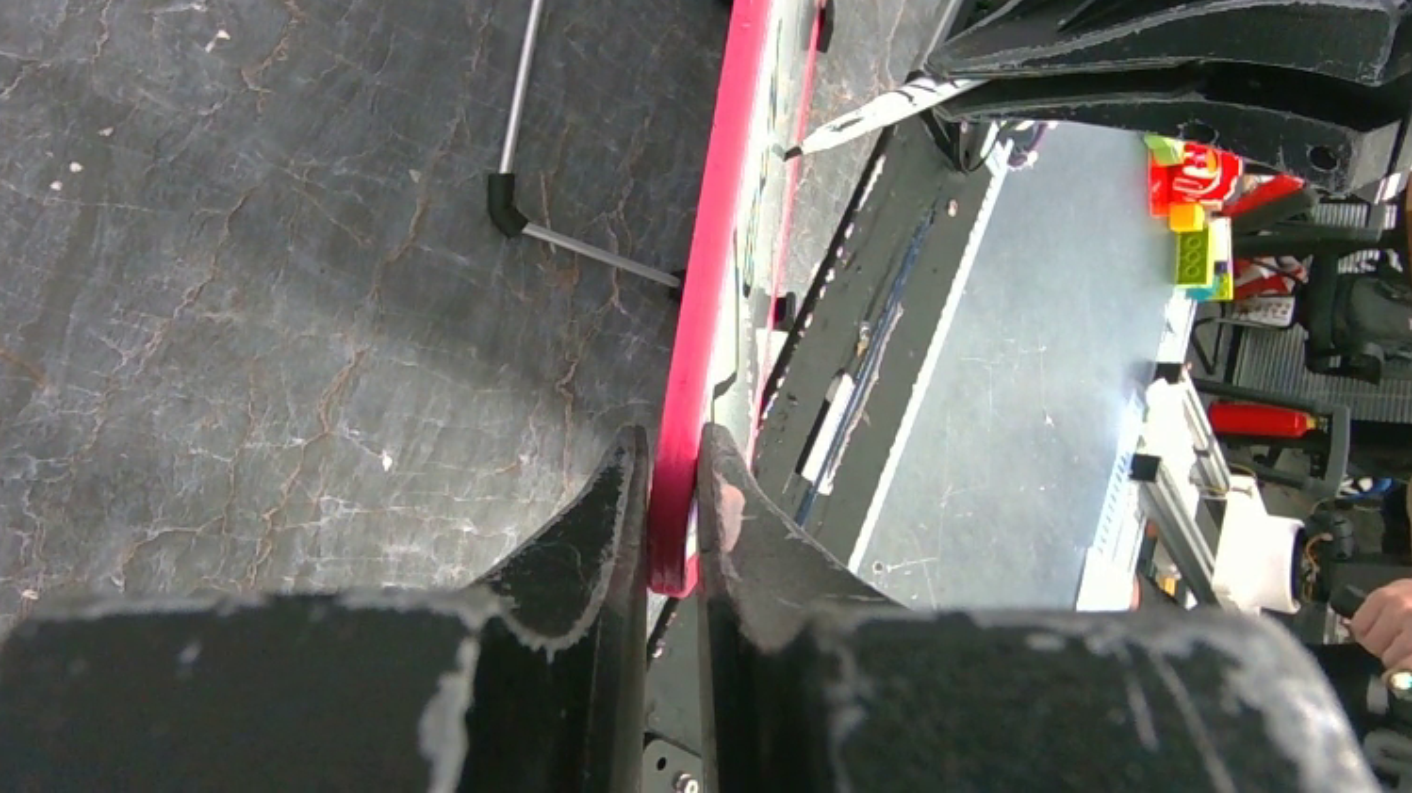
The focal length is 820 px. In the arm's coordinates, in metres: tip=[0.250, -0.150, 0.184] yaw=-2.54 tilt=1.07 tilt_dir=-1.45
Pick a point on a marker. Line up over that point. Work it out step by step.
Marker: at (920, 95)
Where the gripper would land: (341, 402)
Gap right in the image: about 0.141 m
Gap up in the image: about 0.102 m
Image right, in the arm's axes = (cos(yaw), sin(yaw)) = (cos(-2.54), sin(-2.54)) = (-0.824, -0.566)
Image up, in the arm's axes = (-sin(yaw), cos(yaw)) = (0.566, -0.824)
Move = gap right * image right + gap up * image up = 0.141 * (-0.824, -0.566) + 0.102 * (0.566, -0.824) = (-0.058, -0.164) m
Goal = tip + move = (0.250, -0.150) + (-0.058, -0.164) = (0.192, -0.314) m
Distance to move = sqrt((-0.058)^2 + (-0.164)^2) = 0.174 m
Lined up already (within 0.02 m)? 0.174 >= 0.02, so no
